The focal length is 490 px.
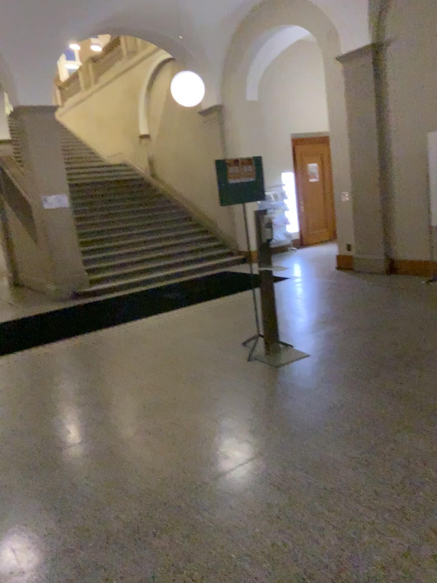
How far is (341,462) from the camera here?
104 inches

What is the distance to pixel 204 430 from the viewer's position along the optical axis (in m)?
3.17

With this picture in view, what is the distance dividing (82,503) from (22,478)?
1.74 ft

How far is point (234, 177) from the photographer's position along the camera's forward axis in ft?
14.5

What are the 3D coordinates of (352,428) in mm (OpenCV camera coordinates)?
(829, 876, 2975)

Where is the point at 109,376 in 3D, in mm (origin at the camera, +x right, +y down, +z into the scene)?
(-975, 816, 4375)

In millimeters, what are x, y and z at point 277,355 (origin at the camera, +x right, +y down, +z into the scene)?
(541, 630, 4363)

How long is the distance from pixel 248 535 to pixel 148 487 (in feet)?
2.20

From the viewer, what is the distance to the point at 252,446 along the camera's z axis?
2.91 metres

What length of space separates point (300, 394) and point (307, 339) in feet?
3.92

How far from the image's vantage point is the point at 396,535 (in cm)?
207

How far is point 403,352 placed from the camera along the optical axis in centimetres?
406

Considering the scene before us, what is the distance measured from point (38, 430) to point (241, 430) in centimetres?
146

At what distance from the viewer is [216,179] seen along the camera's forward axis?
4.42 m

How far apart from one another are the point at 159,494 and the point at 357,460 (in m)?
1.08

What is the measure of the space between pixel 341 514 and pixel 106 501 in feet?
3.90

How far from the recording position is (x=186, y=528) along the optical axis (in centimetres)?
227

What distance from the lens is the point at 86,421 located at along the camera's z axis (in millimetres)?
3500
